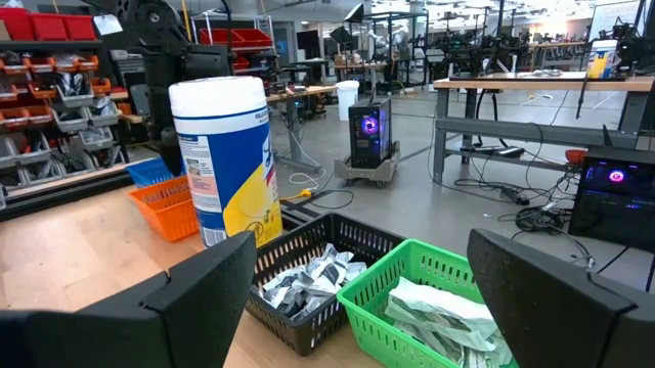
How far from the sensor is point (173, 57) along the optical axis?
1.684 ft

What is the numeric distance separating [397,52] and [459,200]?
3292mm

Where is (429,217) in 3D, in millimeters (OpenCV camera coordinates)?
(669, 215, 2234)

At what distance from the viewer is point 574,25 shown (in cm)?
389.5

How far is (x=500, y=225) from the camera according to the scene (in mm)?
2081

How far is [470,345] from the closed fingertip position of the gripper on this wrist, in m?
0.181

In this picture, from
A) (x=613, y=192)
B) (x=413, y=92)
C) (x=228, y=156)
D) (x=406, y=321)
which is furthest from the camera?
(x=413, y=92)

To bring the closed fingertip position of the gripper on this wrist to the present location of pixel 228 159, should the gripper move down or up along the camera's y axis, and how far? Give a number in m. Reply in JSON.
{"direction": "up", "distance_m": 0.047}

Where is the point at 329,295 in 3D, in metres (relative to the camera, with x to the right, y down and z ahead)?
(-0.001, 0.101, 0.302)

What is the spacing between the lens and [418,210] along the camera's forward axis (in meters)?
2.356

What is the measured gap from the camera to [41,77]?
1.747 metres

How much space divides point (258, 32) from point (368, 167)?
2.979m

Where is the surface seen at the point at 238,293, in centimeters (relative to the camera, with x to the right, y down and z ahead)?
(-2.5, 3.0, 9.1)

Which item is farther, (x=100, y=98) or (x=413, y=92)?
(x=413, y=92)

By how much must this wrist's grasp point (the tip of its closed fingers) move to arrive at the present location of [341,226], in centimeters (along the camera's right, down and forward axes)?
(0.3, 3.0, 28.3)

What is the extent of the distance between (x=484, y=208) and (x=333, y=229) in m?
2.194

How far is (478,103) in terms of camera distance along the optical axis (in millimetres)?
2673

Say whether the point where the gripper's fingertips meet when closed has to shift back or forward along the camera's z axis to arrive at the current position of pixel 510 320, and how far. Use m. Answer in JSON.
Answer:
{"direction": "back", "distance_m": 0.024}

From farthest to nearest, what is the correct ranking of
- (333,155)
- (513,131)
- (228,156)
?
(333,155) → (513,131) → (228,156)

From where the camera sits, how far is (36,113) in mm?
1752

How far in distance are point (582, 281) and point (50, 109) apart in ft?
7.742

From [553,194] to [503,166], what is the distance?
65.0 centimetres

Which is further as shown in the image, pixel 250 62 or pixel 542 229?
pixel 250 62

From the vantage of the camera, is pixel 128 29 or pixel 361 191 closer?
pixel 128 29

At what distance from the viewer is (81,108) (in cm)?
188.3

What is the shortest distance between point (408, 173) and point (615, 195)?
4.865 feet

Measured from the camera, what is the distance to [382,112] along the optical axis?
2.578m
